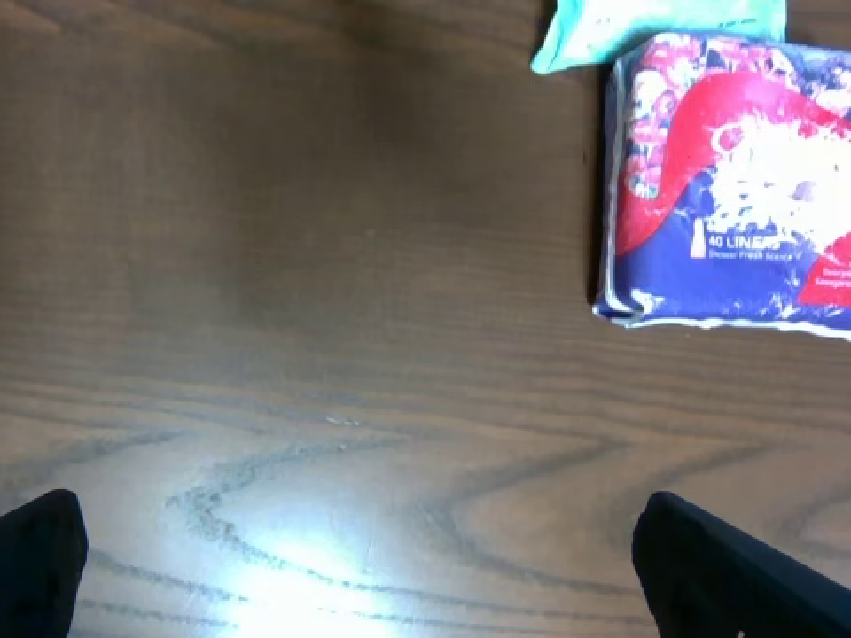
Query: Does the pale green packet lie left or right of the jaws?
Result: Right
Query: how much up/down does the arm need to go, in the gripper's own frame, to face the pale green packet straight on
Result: 8 cm up
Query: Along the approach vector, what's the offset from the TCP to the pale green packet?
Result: About 25 cm
